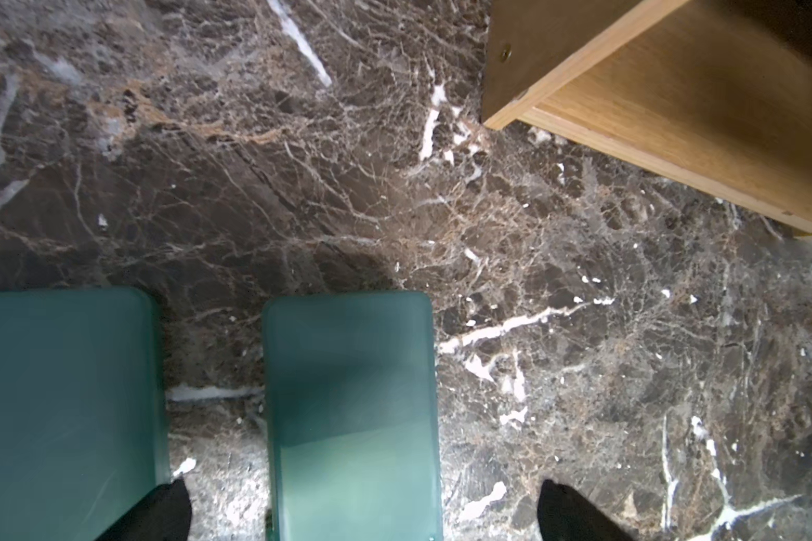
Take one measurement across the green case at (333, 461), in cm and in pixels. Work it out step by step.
Real span ≈ 6.6 cm
Opposite edges: (271, 465), (438, 456)
Span in pixels = √((438 - 271)² + (465 - 456)²) = 167 px
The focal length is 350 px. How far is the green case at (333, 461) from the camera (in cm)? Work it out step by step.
Depth = focal length · real span / span in pixels = 350 · 6.6 / 167 = 13.8 cm
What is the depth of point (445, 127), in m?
0.180
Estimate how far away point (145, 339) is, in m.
0.112
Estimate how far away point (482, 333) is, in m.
0.185
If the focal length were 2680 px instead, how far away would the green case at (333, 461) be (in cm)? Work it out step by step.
Depth = focal length · real span / span in pixels = 2680 · 6.6 / 167 = 105.9 cm
